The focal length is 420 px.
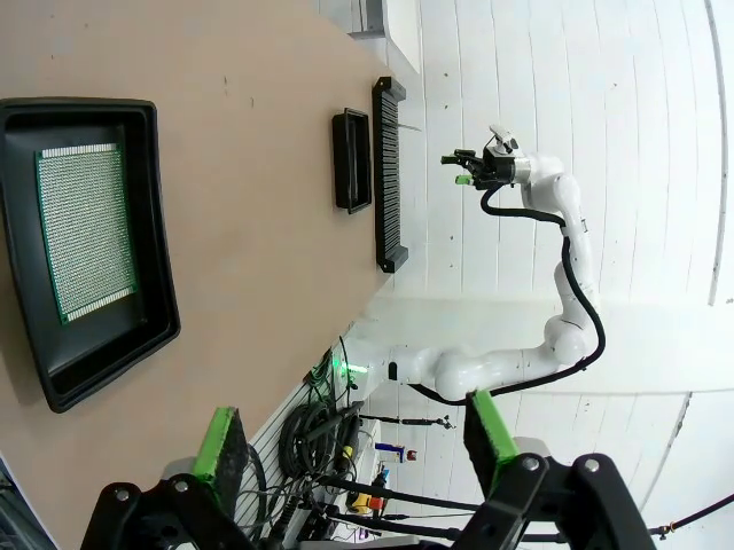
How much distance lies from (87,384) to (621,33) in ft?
8.122

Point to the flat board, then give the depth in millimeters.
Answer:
(87,236), 251 millimeters

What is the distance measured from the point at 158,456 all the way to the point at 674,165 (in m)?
2.419

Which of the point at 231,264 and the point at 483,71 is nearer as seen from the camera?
the point at 231,264

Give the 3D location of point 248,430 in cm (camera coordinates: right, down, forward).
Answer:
(-14.6, 18.6, 47.8)

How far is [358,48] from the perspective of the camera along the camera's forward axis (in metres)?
0.792

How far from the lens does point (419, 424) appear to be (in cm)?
235.0

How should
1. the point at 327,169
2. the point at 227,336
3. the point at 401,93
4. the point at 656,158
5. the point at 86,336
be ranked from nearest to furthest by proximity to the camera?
the point at 86,336
the point at 227,336
the point at 327,169
the point at 401,93
the point at 656,158

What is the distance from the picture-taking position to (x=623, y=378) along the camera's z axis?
6.491 feet

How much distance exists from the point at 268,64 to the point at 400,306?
189.4 cm

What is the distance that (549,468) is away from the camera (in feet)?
0.318

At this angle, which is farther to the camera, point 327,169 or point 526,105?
point 526,105

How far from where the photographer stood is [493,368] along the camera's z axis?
1046 millimetres

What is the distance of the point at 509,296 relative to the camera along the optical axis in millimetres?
2136

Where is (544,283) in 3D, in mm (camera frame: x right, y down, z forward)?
(944, 18, 2068)

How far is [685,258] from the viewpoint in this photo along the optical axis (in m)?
1.792

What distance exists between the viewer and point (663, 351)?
6.198ft

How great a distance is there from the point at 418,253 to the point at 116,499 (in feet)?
7.210
